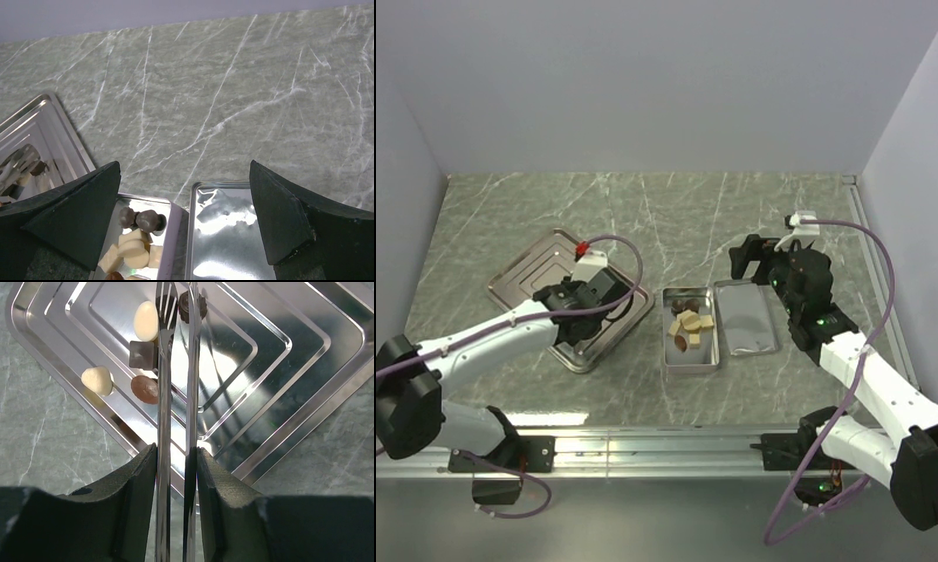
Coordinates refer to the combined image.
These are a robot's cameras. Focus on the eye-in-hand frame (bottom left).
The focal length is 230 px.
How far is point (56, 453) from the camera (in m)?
0.294
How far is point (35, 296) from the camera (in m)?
0.271
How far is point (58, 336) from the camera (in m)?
0.270
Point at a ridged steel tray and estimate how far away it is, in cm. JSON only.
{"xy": [280, 398], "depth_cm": 22.0}
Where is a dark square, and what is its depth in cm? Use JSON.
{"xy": [142, 355], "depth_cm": 22.7}
